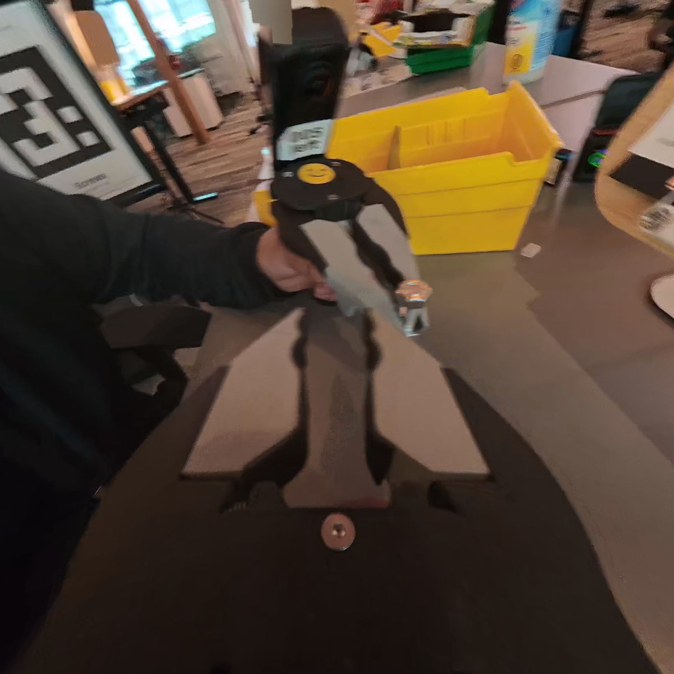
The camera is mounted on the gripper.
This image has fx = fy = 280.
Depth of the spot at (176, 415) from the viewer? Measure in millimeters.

76 millimeters

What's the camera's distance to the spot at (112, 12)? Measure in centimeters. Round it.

380 centimeters

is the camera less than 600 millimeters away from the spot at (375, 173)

Yes

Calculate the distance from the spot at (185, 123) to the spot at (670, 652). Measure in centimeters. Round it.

607 centimeters

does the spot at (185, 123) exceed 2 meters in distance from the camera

Yes

